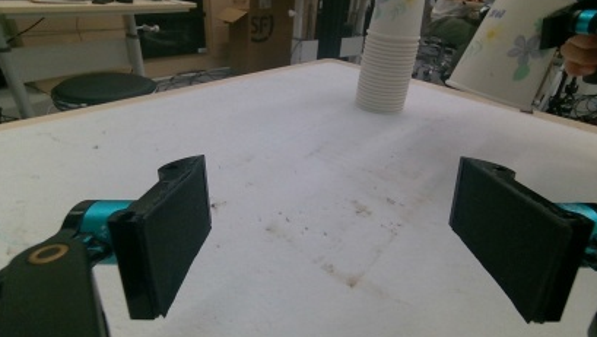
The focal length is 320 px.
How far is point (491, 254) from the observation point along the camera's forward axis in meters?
0.084

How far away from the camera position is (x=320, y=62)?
695 millimetres

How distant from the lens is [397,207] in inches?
10.35

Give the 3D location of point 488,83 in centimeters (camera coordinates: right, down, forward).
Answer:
(15.2, -6.8, 25.1)

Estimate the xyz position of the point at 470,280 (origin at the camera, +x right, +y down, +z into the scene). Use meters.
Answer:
(0.111, 0.073, 0.201)

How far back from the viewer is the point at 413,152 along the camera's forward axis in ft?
1.160

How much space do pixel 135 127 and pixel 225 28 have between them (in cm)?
275.4

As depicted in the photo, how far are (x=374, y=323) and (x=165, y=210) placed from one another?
14.3cm

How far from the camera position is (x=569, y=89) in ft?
5.837

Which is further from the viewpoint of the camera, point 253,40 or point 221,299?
point 253,40

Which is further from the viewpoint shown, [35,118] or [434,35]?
[434,35]

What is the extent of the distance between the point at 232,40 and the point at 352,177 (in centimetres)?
269.7

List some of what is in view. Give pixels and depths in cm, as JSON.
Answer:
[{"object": "cup", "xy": [502, 51], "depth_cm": 24.2}]

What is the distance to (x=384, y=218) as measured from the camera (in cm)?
25.0

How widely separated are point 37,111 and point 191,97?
159.7 cm

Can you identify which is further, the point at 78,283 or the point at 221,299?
the point at 221,299

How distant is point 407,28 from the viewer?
0.396 m

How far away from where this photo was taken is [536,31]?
0.755 feet
